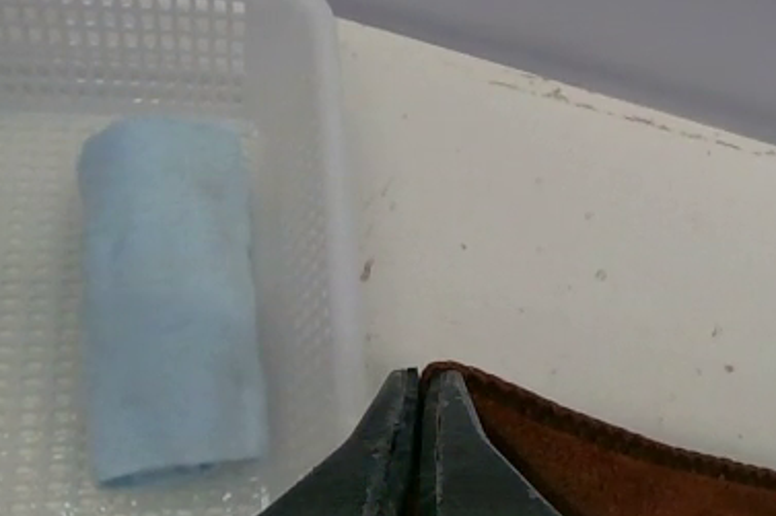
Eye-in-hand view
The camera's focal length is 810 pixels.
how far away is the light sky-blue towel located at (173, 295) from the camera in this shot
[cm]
~39.6 cm

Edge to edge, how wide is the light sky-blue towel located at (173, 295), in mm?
~84 mm

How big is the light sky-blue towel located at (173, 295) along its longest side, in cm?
~18.3 cm

